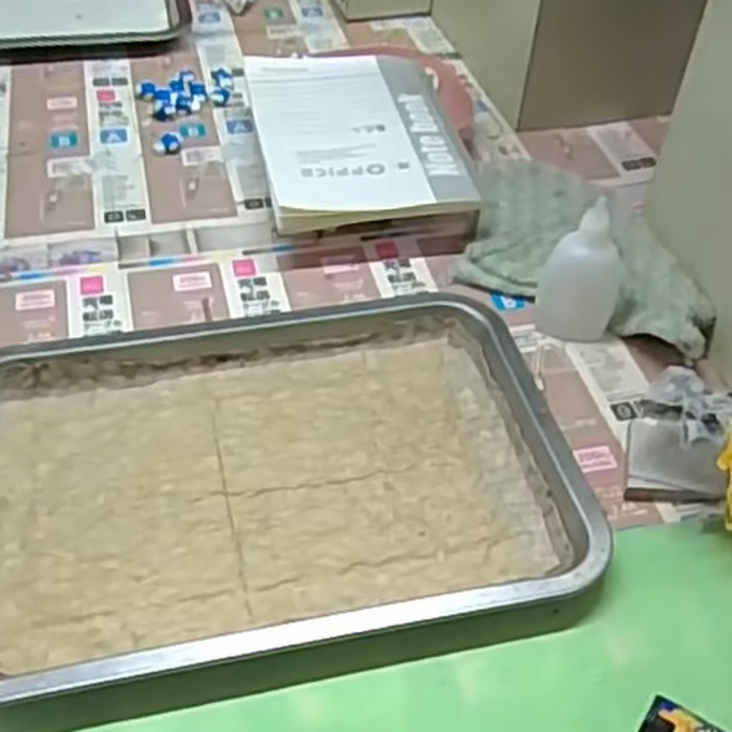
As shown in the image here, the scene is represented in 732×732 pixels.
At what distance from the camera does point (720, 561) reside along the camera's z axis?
443mm

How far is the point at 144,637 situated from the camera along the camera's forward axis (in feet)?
1.313

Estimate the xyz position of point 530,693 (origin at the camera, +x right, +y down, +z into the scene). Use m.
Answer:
(0.071, 0.141, 0.386)

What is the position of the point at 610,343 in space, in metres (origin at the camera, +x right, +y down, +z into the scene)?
(0.149, -0.013, 0.558)

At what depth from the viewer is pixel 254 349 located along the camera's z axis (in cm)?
53.2

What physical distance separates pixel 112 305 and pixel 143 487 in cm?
15.1

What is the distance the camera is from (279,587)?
0.421 meters

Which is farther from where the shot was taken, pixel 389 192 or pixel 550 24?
pixel 550 24

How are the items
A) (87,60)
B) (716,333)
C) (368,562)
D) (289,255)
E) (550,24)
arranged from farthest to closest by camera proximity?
(87,60), (550,24), (289,255), (716,333), (368,562)

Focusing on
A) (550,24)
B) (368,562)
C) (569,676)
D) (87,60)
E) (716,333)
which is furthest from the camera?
(87,60)

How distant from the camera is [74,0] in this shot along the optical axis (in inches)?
34.16

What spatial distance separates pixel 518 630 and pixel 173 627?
0.511ft

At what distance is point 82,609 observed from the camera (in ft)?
1.338

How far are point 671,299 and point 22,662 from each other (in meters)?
0.399

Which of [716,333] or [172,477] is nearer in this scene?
[172,477]

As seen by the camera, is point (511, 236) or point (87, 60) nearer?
point (511, 236)

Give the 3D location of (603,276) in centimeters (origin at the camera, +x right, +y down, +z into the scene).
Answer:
(13.8, -5.2, 53.5)

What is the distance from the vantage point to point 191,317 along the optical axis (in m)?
0.564

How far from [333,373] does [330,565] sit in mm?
132

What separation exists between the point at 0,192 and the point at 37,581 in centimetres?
34.1

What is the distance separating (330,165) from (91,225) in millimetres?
168

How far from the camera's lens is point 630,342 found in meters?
0.556

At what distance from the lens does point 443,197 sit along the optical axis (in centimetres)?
59.5
